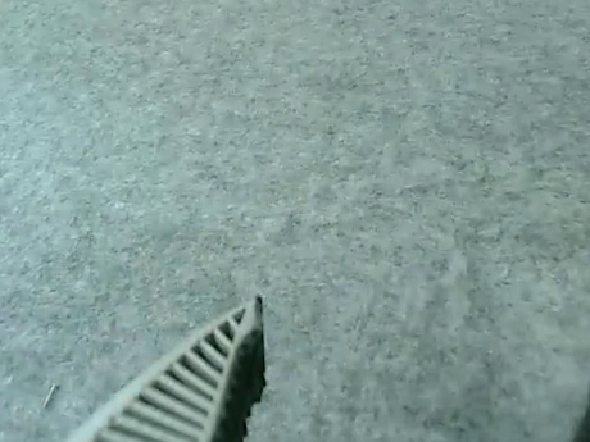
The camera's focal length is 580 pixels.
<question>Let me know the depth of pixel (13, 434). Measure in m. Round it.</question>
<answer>0.23 m</answer>
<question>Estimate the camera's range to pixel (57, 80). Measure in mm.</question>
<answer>377 mm</answer>
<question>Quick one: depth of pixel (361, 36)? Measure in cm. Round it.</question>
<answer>34 cm</answer>
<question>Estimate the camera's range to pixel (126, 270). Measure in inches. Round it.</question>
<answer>11 in</answer>
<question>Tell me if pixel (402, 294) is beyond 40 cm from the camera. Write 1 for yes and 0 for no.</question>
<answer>0</answer>
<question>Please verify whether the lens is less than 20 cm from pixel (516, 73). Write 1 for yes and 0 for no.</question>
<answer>0</answer>
